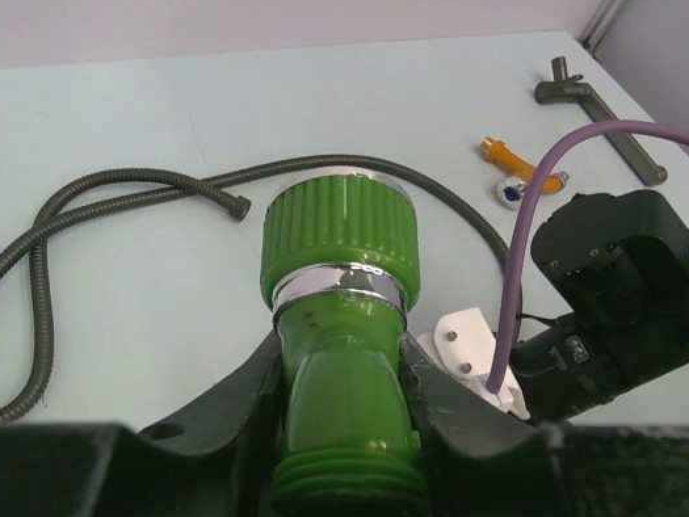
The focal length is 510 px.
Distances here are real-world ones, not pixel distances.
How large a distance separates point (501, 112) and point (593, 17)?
35.3 centimetres

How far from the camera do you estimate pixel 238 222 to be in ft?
1.648

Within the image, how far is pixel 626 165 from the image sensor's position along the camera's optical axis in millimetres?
699

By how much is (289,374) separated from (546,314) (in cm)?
47.6

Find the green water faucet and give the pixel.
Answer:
[344, 335]

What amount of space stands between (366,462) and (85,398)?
15.71 inches

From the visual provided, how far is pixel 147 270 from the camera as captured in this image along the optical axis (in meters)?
0.451

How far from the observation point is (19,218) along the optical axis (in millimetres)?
452

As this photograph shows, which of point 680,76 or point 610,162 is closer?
point 610,162

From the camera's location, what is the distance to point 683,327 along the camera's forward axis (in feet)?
0.859

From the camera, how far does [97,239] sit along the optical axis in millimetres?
457

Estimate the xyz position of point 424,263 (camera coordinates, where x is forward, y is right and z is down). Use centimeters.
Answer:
(52.6, 8.2, 0.5)

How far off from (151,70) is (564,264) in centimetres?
52.5

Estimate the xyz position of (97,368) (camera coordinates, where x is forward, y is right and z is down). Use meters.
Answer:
(0.393, -0.191, 0.085)

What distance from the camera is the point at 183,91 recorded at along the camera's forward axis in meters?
0.591

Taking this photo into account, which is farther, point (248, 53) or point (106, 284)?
point (248, 53)

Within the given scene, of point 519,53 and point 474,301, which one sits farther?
point 519,53

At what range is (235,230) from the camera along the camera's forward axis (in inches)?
19.53
